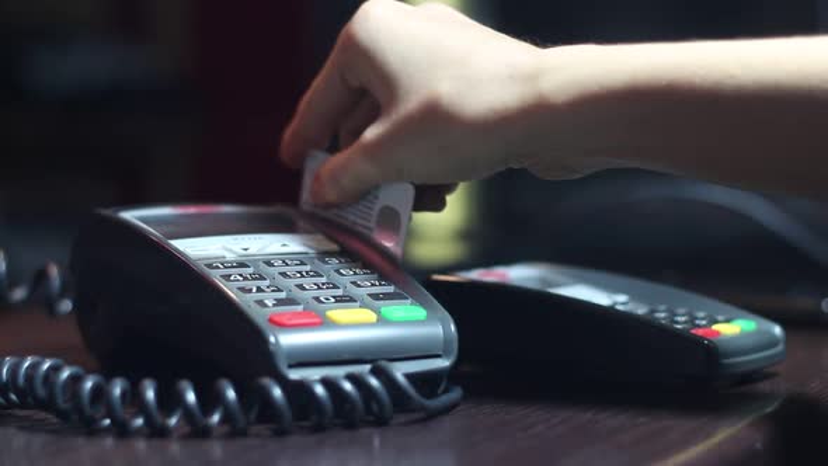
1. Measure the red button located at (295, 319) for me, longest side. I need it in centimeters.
2.2 centimeters
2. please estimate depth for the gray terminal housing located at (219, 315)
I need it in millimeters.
714 millimeters
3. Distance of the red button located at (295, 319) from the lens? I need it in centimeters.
70.5 centimeters
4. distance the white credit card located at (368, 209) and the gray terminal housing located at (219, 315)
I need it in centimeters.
14.8 centimeters
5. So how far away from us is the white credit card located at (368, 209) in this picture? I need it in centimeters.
84.1 centimeters
